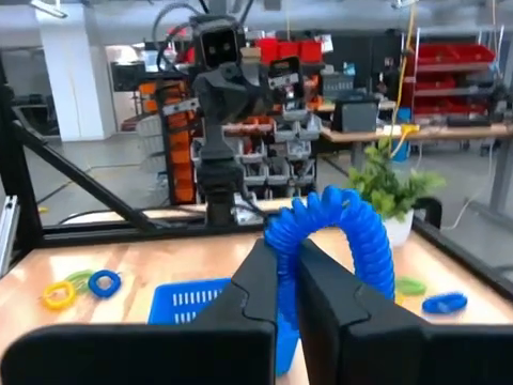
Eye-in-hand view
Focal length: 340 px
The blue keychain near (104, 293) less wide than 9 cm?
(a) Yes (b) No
a
